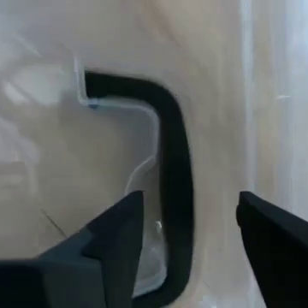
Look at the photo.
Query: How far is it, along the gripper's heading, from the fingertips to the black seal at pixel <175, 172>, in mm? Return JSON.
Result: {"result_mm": 23}
